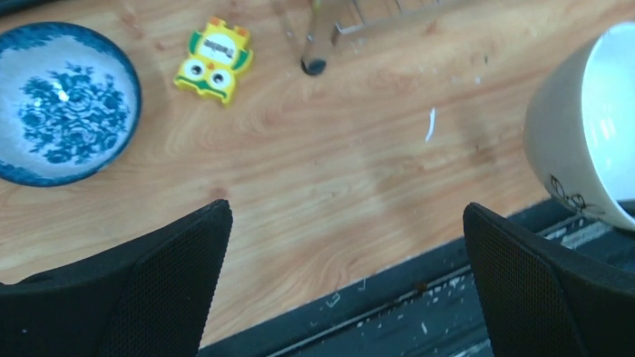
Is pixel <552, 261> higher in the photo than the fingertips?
nope
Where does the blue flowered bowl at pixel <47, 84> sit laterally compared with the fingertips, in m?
0.24 left
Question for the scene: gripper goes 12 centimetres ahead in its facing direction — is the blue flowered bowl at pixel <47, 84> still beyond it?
yep
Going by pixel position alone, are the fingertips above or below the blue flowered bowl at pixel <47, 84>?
below
